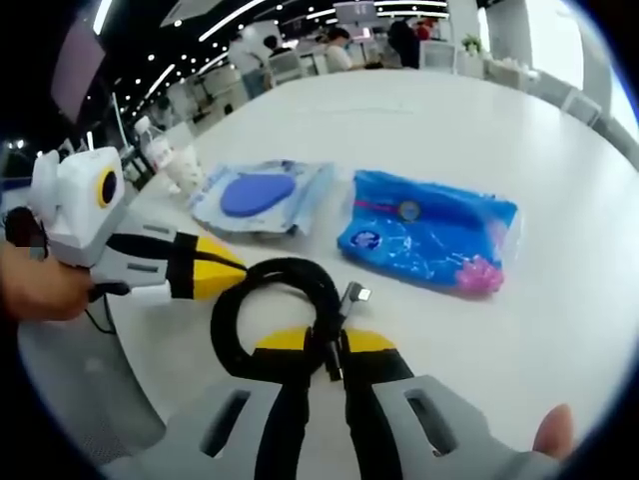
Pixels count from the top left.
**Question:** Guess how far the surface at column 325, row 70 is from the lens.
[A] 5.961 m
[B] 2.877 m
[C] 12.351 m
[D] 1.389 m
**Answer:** [B]

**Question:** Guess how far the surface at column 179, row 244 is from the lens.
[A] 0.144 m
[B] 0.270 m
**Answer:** [A]

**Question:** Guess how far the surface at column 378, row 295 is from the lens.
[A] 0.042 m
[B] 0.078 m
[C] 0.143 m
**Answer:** [C]

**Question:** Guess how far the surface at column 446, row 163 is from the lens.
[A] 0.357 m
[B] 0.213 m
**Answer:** [B]

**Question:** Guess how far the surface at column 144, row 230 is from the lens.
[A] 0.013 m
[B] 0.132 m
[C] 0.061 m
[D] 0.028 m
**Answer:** [B]

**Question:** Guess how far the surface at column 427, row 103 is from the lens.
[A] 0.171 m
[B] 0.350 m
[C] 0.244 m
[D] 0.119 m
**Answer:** [B]

